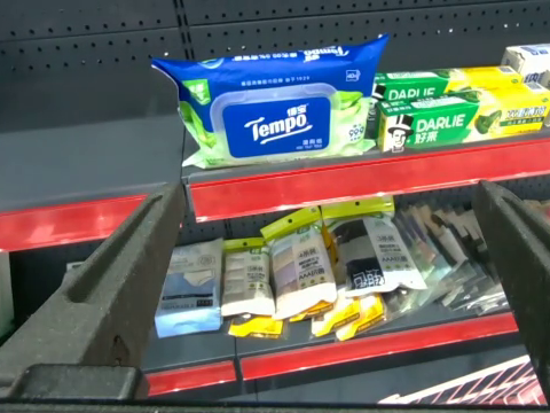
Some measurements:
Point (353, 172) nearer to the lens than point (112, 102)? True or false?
True.
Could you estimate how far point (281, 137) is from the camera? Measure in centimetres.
Point (281, 137) lies at roughly 29.0 cm from the camera.
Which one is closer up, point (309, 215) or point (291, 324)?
The nearer to the camera, of point (309, 215) and point (291, 324), is point (291, 324).
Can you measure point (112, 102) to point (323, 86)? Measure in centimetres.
A straight line from point (112, 102) to point (323, 86) would be 30.4 cm long.
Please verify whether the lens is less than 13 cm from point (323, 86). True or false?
False.
